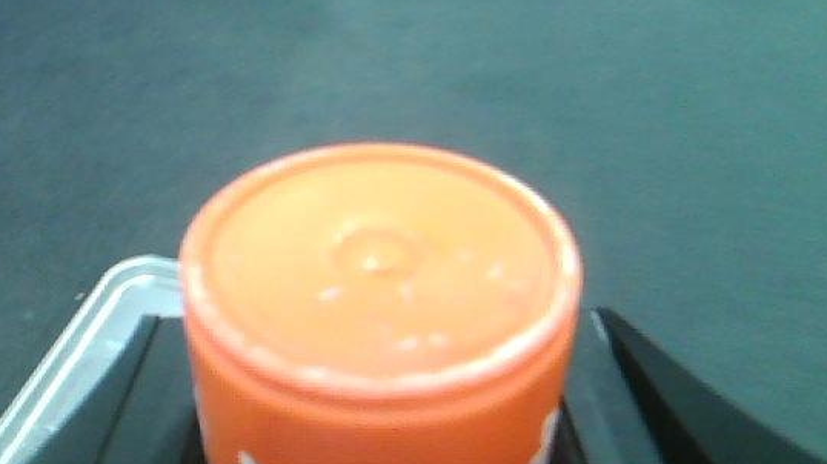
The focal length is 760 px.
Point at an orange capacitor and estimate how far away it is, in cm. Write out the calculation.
Location: (380, 320)
Edges: (189, 346), (572, 346)
Span in the image = 572 - 189 = 383 px
True span: about 3.6 cm
Distance from the camera = focal length * true span / span in the image = 760 * 3.6 / 383 = 7.1 cm
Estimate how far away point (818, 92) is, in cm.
50.4
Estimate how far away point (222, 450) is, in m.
0.074
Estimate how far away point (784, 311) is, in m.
0.361
